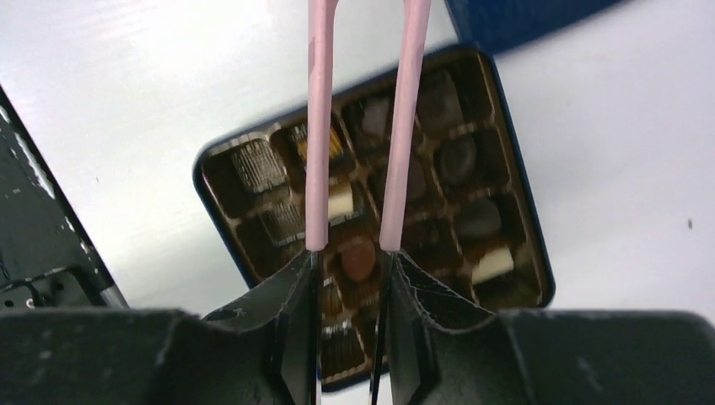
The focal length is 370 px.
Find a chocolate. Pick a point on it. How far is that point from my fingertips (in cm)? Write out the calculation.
Where the fingertips would meet: at (351, 245), depth ~ 15.0 cm
Chocolate: at (477, 219), depth ~ 24.1 cm
Forward = object depth - fingertip depth = 24.1 - 15.0 = 9.1 cm
Right of the fingertips ~ 8.2 cm
Down from the fingertips ~ -0.6 cm
Straight-line distance = sqrt(forward**2 + right**2 + down**2) = sqrt(9.1**2 + 8.2**2 + (-0.6)**2) = 12.3 cm
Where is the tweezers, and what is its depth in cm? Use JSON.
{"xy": [413, 21], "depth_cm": 11.3}
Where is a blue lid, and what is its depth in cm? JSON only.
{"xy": [497, 24], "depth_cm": 24.6}
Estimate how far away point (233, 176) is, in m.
0.236
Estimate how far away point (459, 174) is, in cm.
23.2
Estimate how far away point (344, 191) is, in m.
0.240
